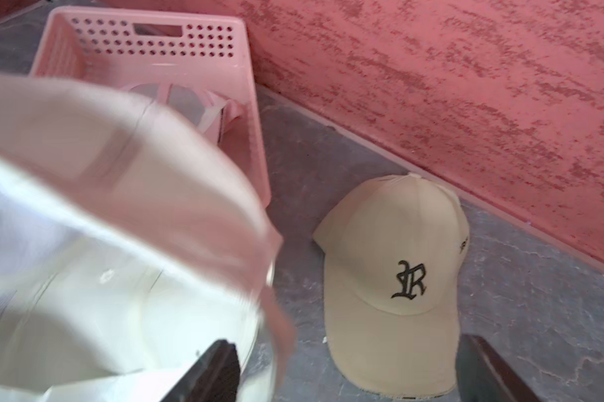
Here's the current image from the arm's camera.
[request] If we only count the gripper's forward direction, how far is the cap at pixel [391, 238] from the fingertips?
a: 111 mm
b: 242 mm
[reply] b
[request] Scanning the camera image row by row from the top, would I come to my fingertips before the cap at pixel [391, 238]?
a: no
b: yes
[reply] a
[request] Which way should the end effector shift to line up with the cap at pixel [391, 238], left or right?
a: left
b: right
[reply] b
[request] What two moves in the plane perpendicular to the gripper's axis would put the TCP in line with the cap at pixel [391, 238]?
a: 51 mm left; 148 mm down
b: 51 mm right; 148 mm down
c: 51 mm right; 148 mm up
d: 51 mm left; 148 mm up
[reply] b
